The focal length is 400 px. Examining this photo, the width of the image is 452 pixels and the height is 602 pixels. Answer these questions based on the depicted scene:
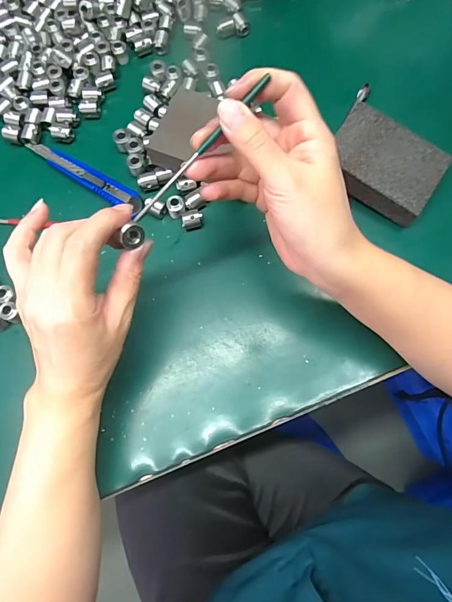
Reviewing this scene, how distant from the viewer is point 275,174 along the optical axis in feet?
0.743

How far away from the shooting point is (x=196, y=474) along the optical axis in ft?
1.186

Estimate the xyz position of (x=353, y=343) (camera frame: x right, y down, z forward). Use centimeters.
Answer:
(10.7, 3.5, 33.1)

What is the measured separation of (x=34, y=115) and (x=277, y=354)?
1.050ft

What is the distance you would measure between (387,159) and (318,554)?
306 mm

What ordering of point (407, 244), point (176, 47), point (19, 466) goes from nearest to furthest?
point (19, 466) → point (176, 47) → point (407, 244)

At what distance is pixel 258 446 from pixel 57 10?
50.5 centimetres

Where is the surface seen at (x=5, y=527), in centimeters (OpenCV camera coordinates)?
(-14.6, 15.0, 26.2)

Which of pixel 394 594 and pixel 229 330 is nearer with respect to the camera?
pixel 394 594

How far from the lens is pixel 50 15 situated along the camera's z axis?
40.0 centimetres

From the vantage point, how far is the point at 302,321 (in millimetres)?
338

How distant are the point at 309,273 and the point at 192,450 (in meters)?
0.167

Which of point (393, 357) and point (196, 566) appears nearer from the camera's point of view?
point (393, 357)

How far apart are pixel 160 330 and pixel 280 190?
0.165 m

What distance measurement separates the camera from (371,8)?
0.441 metres

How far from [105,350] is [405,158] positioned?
0.292 m

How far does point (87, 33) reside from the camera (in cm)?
39.8

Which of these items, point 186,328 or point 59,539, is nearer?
point 59,539

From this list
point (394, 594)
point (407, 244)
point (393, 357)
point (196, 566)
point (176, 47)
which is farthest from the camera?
point (407, 244)

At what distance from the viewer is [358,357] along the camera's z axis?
1.074 feet

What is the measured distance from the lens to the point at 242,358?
1.085 ft

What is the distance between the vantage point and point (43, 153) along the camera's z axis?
0.376 metres

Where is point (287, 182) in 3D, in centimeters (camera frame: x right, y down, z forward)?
(3.5, -6.8, 22.6)
